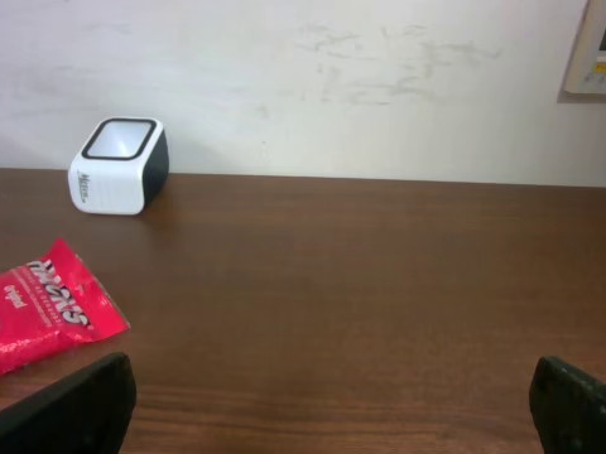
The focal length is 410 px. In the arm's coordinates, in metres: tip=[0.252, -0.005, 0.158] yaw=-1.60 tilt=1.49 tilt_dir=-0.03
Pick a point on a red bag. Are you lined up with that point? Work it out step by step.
Red bag: pixel (38, 310)
Going straight down, the gripper lands: below the picture
Gap right in the picture ~ -0.222 m
Gap up in the picture ~ 0.173 m
Picture right, in the arm's axes = (cos(yaw), sin(yaw)) = (cos(-1.60), sin(-1.60)) = (-0.029, -1.000)
Picture up, in the arm's axes = (-sin(yaw), cos(yaw)) = (1.000, -0.029)
Move = gap right * picture right + gap up * picture up = -0.222 * (-0.029, -1.000) + 0.173 * (1.000, -0.029) = (0.179, 0.217) m
Goal = tip + move = (0.252, -0.005) + (0.179, 0.217) = (0.431, 0.212) m
Distance to move = sqrt(0.179**2 + 0.217**2) = 0.281 m
Lined up (within 0.02 m)? 0.281 >= 0.02, so no
